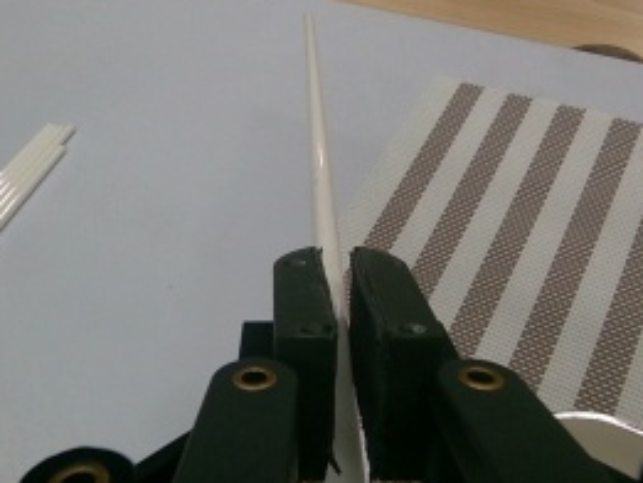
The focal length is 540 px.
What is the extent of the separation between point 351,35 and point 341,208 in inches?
4.64

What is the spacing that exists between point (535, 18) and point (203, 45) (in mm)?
190

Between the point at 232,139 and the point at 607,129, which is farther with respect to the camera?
the point at 232,139

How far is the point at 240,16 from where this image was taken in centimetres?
32.2

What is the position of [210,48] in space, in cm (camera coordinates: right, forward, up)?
(-6.4, 30.9, 11.1)

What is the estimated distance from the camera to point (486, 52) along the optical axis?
27.3cm

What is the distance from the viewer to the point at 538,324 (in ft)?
0.626

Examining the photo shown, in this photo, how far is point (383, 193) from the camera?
232 millimetres

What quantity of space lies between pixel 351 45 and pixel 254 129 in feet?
0.241

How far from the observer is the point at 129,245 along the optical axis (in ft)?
0.775

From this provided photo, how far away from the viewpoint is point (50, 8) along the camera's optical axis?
0.362m

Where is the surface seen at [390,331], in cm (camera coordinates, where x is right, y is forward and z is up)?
(0.9, 7.4, -1.2)

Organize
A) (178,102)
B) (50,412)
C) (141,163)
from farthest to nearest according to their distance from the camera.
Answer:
(178,102) → (141,163) → (50,412)

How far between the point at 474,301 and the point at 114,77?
237mm

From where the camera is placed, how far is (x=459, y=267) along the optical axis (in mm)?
207

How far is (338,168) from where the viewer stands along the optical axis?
24.3cm

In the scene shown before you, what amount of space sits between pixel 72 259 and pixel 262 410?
20.3 cm

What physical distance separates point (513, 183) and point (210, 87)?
164 mm

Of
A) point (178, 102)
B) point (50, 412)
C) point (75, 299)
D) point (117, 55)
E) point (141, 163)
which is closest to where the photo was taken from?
point (50, 412)

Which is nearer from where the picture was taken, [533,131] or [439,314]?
[439,314]

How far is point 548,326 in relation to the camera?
0.622ft

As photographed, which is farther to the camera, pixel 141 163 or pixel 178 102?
pixel 178 102

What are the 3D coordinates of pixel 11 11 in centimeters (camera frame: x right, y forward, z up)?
(-21.9, 36.9, 16.2)
